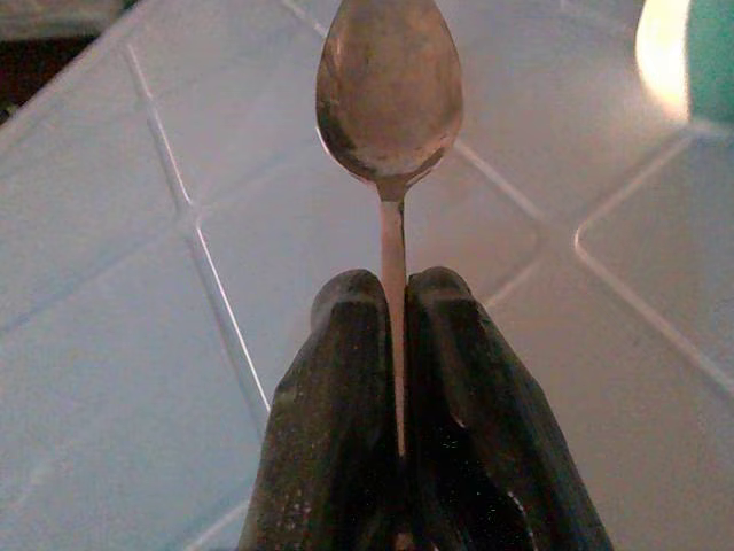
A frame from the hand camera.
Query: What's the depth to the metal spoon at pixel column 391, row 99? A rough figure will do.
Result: 0.12 meters
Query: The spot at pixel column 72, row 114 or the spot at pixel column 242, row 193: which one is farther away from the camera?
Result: the spot at pixel column 72, row 114
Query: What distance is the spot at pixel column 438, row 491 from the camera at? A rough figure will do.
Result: 0.06 meters
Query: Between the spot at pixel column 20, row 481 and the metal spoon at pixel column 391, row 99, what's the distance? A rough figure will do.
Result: 0.14 meters
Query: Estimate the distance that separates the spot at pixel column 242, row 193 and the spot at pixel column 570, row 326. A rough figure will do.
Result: 0.13 meters
